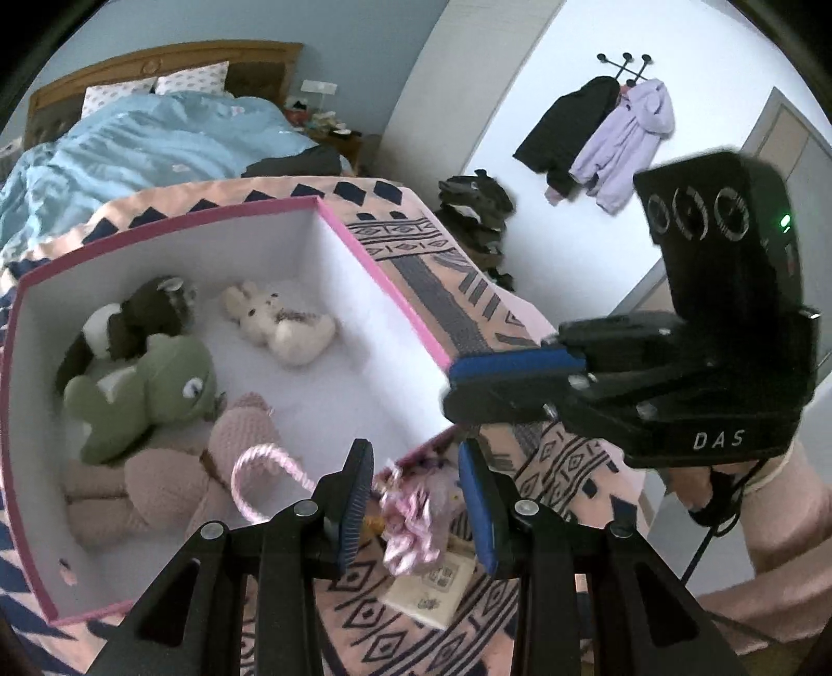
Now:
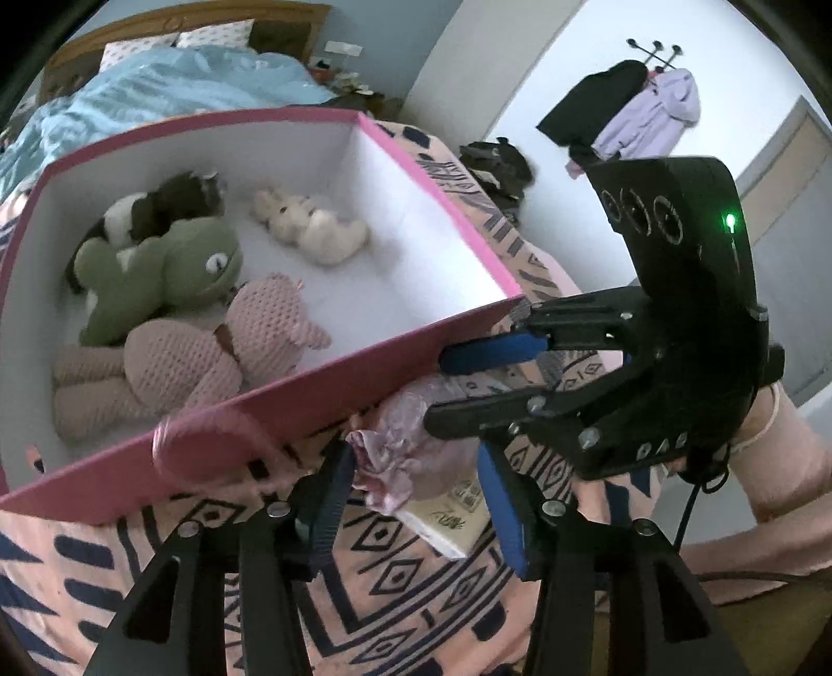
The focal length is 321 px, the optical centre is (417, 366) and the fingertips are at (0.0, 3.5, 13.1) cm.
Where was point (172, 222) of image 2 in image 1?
[148, 337]
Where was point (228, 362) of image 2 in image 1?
[216, 490]
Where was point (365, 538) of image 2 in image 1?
[354, 618]
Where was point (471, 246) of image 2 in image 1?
[430, 352]
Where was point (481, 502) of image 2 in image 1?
[454, 580]
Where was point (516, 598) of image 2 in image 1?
[496, 655]
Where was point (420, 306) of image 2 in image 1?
[390, 404]
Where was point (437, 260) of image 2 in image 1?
[401, 362]
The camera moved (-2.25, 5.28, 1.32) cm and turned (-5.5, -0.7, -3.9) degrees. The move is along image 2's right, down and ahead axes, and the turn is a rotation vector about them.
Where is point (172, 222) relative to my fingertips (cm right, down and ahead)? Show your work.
Same point in image 1: (148, 337)
Lens distortion: too large to triangulate
Depth ≈ 17.0 cm
Right of the camera ≈ -18.5 cm
Down from the camera ≈ -10.8 cm
From the fingertips = (right, down, depth) − fingertips = (-18.5, -10.8, 17.0) − (0.0, 3.5, 13.1) = (-18.5, -14.3, 3.9) cm
Between the fingers? no
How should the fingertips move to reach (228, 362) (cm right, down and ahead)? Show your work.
Same point in image 1: (216, 490)
Lens distortion: too large to triangulate
Depth ≈ 14.9 cm
Right of the camera ≈ -10.1 cm
Down from the camera ≈ -0.2 cm
From the fingertips = (right, down, depth) − fingertips = (-10.1, -0.2, 14.9) − (0.0, 3.5, 13.1) = (-10.1, -3.7, 1.8) cm
Between the fingers? no
